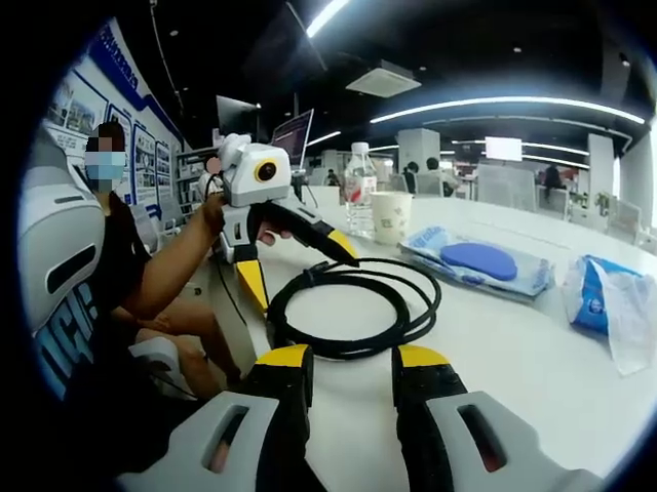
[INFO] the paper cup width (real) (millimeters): 61
